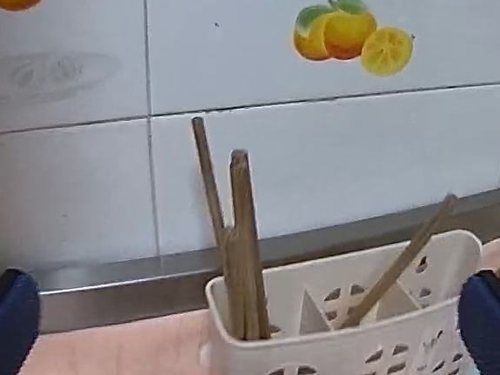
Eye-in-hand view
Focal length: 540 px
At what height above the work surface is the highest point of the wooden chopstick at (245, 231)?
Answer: roughly 23.7 centimeters
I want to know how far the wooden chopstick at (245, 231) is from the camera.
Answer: roughly 24.4 centimeters
